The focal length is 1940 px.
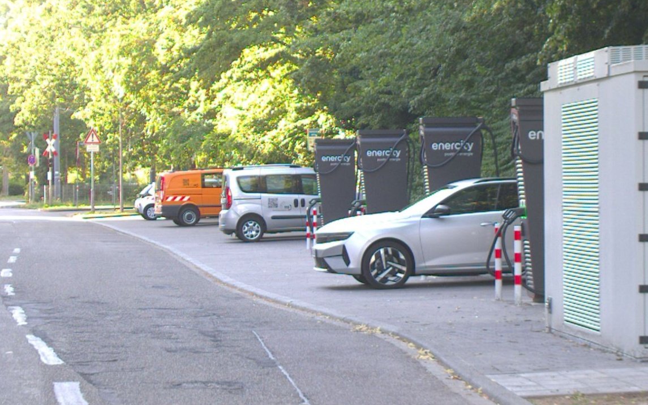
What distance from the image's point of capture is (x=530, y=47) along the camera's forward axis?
131 ft

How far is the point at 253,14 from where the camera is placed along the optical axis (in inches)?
2336

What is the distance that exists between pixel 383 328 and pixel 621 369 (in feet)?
17.9

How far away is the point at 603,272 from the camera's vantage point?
16.7 m

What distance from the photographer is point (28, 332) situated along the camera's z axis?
18.9m

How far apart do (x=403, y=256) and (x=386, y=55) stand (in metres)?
21.4

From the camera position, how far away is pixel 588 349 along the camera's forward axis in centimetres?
1654

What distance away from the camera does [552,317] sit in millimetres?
20229

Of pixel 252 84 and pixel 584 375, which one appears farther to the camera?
pixel 252 84

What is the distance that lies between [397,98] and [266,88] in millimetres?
19187

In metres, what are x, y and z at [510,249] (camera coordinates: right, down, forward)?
(2.52, 0.63, 26.28)

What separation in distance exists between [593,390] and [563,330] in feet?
15.7

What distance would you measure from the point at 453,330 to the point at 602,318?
2359mm

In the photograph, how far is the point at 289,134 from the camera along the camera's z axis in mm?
67557

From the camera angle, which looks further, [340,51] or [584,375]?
[340,51]

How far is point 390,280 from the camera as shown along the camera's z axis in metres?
26.1

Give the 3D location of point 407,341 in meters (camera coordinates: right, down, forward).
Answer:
(0.78, 1.30, 18.29)

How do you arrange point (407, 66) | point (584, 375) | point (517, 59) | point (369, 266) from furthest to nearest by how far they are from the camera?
point (407, 66) > point (517, 59) > point (369, 266) > point (584, 375)

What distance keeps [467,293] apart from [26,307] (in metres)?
5.62

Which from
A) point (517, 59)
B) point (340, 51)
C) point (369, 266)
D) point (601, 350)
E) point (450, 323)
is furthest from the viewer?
point (340, 51)

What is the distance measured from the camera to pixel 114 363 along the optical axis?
15.8 m

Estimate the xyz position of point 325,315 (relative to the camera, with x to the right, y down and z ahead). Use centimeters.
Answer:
(1, 127, 2189)

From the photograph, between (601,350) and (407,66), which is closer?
(601,350)
